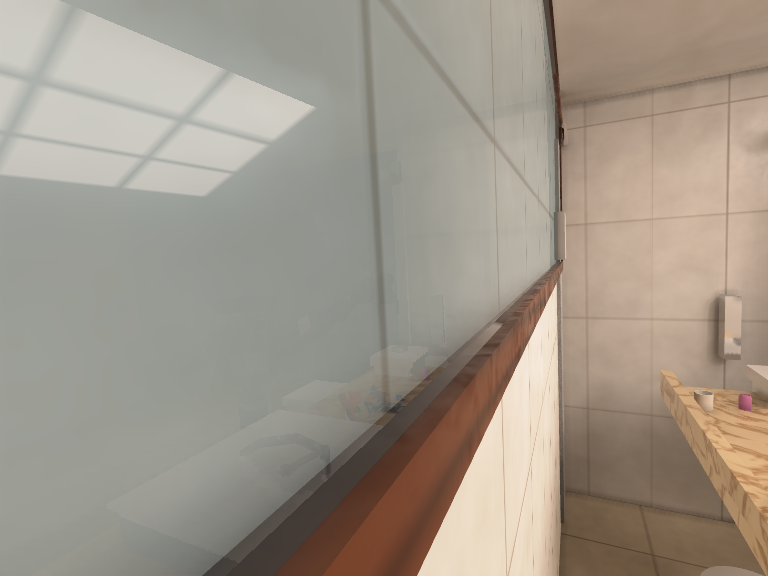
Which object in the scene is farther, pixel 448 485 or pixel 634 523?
pixel 634 523

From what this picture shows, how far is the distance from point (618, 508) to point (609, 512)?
0.272ft

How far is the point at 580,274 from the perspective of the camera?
8.330 ft

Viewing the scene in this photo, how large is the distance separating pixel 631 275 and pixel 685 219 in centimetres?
41.4

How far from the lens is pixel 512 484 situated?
611 mm

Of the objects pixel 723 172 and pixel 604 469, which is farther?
pixel 604 469

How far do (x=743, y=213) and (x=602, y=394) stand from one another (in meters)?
1.289

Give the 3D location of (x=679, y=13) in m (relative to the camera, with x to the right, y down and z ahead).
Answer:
(1.157, -1.075, 1.547)

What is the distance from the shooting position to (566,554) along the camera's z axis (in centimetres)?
214.6

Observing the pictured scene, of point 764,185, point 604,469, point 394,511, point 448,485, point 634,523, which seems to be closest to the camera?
point 394,511

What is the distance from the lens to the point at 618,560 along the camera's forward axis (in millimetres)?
2087

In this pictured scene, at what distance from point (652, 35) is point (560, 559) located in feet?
8.469

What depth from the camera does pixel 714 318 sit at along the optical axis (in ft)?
7.425

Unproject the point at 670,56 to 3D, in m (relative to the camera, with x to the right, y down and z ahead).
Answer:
(1.379, -1.115, 1.902)

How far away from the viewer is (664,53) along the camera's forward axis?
186.9 cm

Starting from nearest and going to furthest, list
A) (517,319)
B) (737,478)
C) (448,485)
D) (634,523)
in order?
(448,485)
(517,319)
(737,478)
(634,523)

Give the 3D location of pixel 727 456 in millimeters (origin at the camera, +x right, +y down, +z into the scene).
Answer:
(1081, 530, 1243)

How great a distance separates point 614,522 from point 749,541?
61.93 inches

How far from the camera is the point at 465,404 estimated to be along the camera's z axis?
23.8cm

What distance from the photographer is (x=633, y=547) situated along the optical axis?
2.171 m

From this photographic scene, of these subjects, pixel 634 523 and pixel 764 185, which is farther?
pixel 634 523

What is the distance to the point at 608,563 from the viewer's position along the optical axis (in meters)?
2.071

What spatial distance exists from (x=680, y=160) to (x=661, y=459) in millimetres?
1799
